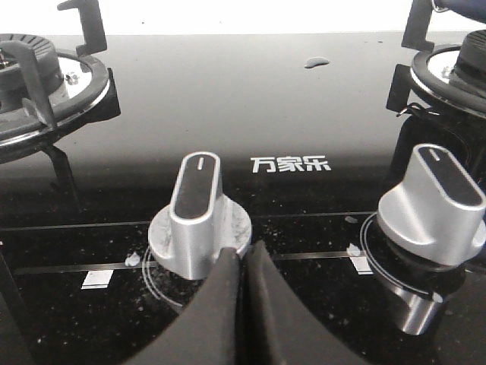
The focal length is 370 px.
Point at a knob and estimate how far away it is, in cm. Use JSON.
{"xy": [201, 222], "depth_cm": 12.9}
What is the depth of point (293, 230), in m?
0.186
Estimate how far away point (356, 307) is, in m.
0.151
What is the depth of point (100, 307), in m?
0.150
